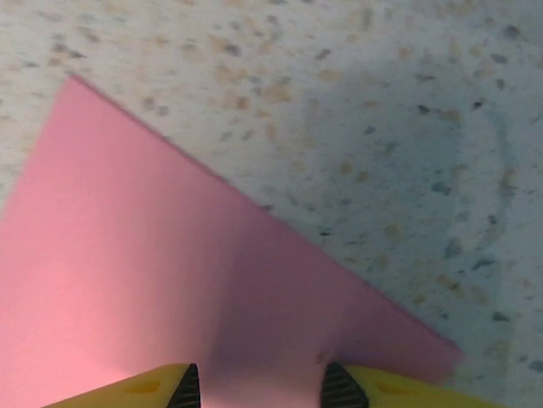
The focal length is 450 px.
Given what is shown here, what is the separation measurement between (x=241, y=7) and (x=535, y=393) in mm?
89

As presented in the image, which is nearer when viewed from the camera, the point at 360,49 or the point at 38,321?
the point at 360,49

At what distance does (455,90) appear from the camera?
78mm

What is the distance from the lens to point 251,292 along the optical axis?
0.091 metres

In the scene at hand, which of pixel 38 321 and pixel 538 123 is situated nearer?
pixel 538 123

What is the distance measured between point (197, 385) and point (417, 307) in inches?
1.86

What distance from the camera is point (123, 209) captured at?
94 millimetres

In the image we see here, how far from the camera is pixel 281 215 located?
0.288 ft

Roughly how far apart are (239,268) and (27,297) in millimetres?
53

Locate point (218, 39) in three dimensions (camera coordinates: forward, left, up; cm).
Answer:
(8.5, 1.0, 3.0)

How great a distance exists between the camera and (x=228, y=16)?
0.274 feet

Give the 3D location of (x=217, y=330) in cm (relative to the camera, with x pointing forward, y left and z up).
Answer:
(9.4, 1.1, -2.7)

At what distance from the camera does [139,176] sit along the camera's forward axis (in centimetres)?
9.2

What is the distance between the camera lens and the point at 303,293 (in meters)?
0.089

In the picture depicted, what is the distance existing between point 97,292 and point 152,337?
16mm

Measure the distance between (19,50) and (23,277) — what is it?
0.050 m

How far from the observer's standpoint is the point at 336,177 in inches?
3.33

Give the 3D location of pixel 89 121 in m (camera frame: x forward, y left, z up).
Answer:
(0.093, 0.038, 0.017)

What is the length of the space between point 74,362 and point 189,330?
1.20 inches

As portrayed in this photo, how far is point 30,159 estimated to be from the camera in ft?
0.319
